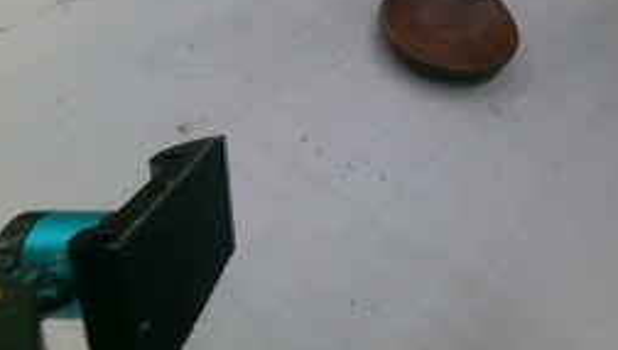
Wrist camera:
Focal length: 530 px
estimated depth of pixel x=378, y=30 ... 29 centimetres
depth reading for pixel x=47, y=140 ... 23 centimetres
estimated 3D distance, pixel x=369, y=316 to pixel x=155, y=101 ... 14 centimetres
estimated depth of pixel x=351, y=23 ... 29 centimetres
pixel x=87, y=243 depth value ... 7 centimetres
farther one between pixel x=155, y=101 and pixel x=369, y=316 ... pixel x=155, y=101
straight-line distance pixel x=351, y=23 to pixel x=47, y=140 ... 16 centimetres
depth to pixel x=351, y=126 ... 24 centimetres
